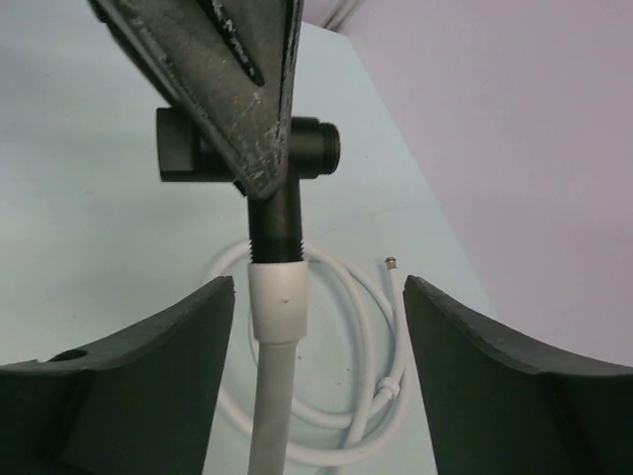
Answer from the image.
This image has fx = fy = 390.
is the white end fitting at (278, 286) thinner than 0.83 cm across no
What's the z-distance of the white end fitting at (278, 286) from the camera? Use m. Along the camera's viewing axis, the white end fitting at (278, 286) is 0.132 m out.
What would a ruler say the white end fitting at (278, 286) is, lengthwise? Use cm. The true length of the white end fitting at (278, 286), not its pixel size, is 2.8 cm.
